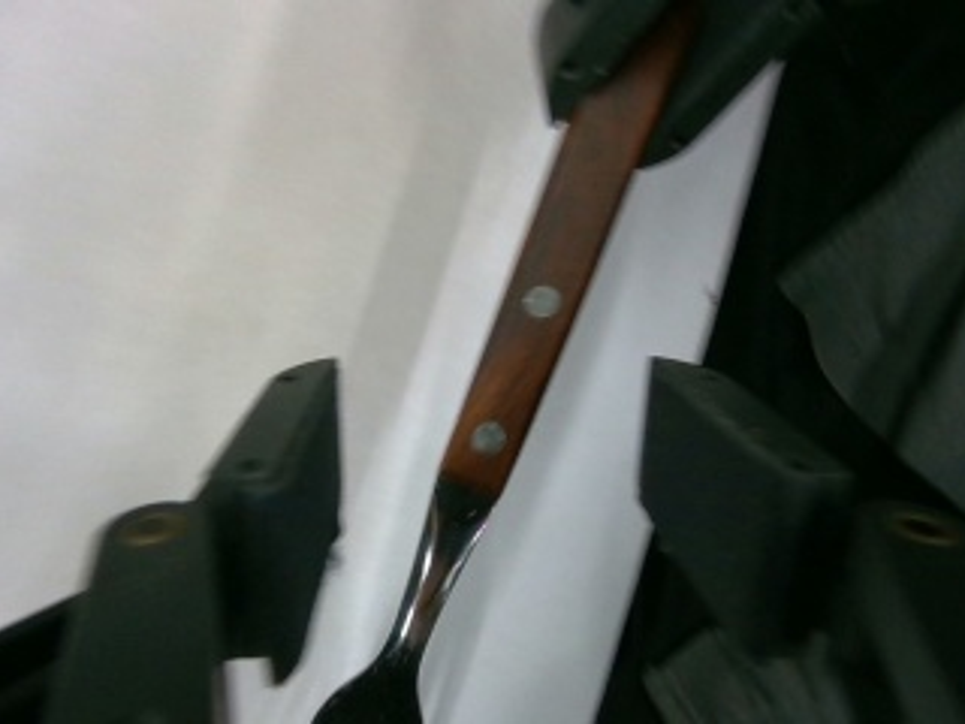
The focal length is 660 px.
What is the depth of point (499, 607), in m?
0.171
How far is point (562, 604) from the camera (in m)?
0.172
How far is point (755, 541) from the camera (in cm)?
7.4
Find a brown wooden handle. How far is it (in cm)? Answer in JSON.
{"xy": [616, 119], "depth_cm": 11.8}
